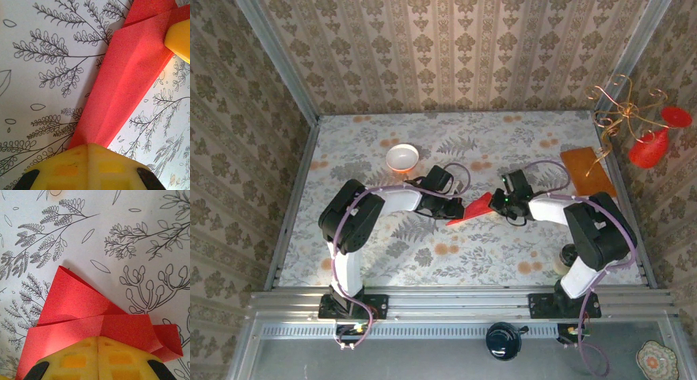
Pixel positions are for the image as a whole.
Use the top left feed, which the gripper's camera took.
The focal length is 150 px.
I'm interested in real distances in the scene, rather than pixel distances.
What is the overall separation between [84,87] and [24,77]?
33 millimetres

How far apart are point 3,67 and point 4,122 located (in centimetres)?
2.3

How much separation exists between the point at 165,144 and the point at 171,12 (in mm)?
121

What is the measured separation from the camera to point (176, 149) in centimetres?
18.0

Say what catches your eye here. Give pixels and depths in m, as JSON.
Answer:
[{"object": "paper", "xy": [127, 79], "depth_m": 0.102}]

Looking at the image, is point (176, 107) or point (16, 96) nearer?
point (16, 96)

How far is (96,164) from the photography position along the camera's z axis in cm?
6.8

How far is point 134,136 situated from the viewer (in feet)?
0.410

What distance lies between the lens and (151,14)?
0.108m

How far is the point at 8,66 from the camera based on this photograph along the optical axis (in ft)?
0.200

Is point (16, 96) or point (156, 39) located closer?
point (16, 96)

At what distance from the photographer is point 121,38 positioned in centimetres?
9.2

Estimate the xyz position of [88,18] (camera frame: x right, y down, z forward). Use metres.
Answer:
(-0.004, -0.040, 0.081)

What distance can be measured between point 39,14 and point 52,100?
0.129 feet

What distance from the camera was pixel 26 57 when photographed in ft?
0.212

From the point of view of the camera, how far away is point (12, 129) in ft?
0.216

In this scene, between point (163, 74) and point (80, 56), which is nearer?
point (80, 56)

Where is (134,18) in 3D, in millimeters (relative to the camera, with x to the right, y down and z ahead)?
(25, -48, 99)
